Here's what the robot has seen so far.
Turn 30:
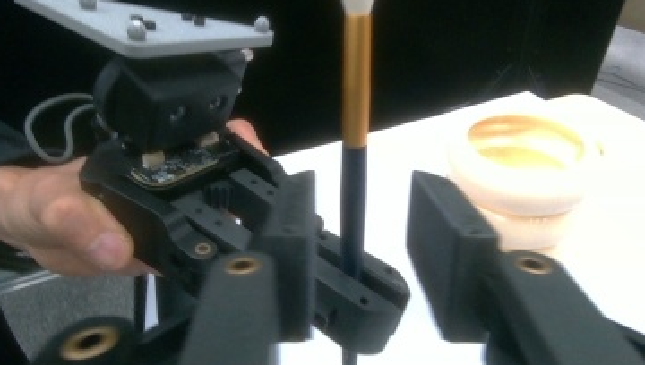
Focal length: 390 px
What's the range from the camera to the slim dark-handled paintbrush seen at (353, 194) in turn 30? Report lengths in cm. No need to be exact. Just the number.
11
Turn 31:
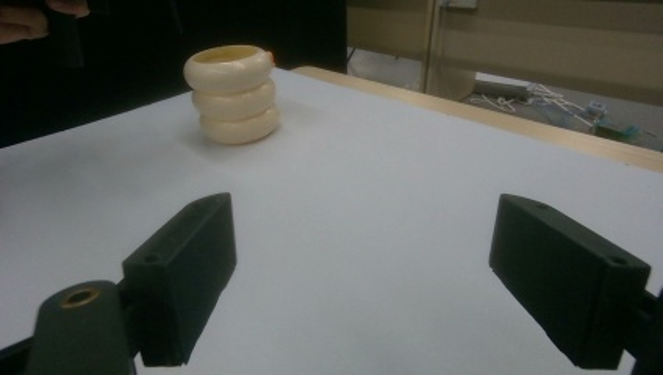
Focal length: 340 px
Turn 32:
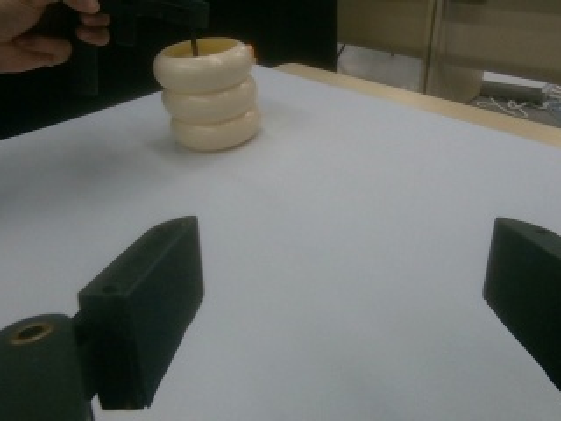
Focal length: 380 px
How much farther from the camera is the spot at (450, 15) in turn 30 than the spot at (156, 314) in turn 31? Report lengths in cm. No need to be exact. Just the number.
93
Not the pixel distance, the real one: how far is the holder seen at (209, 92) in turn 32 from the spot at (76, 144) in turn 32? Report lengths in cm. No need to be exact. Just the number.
19
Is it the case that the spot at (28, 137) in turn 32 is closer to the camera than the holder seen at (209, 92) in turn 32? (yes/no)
No
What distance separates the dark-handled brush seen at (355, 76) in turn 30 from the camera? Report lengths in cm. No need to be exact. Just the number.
9
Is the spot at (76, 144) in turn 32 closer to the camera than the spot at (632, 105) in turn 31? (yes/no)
Yes
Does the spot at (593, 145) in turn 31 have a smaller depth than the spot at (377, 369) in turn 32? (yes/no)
No
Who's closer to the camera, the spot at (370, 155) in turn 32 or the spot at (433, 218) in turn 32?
spot at (433, 218) in turn 32
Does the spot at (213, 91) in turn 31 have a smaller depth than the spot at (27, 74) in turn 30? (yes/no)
Yes
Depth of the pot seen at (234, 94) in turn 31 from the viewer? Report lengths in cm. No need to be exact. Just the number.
38
